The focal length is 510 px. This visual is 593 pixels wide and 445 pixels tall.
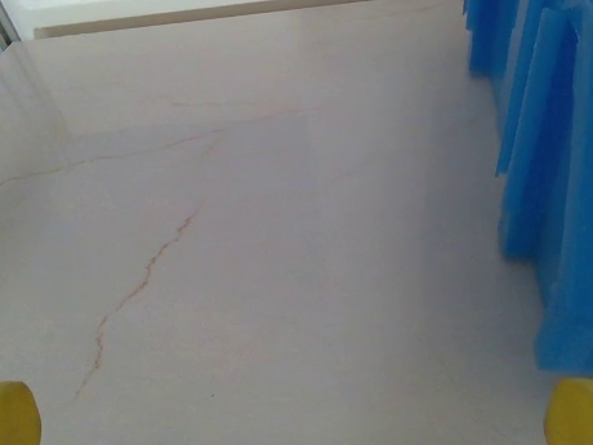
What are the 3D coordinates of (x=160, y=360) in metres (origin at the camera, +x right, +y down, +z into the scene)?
(-0.052, 0.053, 0.193)

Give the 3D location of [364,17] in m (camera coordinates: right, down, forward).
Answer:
(0.049, -0.150, 0.370)

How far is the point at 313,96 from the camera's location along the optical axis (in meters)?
0.306

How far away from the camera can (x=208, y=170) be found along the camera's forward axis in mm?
269

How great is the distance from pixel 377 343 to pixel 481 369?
3.6cm

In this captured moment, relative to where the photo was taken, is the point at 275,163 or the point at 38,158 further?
the point at 38,158

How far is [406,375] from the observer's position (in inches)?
6.93

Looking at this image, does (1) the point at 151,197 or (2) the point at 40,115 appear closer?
(1) the point at 151,197

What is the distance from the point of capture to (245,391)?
0.588ft

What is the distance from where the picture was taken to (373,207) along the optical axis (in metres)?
0.234

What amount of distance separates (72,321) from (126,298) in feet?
0.079

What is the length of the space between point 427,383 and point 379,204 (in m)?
0.089

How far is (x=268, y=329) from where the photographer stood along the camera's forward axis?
19.6 cm

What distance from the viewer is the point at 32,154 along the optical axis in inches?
11.98

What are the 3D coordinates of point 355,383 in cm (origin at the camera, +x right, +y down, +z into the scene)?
(2.0, 5.6, 17.6)

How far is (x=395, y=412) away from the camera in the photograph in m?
0.168

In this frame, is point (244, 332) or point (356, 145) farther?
point (356, 145)

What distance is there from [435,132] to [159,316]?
6.52 inches

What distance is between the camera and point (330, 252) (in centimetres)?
21.9

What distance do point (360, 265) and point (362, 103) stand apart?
119mm

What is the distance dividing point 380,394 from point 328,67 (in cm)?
22.1

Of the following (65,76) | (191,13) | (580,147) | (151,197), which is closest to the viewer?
(580,147)

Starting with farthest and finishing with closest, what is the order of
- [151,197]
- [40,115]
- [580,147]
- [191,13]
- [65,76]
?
1. [191,13]
2. [65,76]
3. [40,115]
4. [151,197]
5. [580,147]
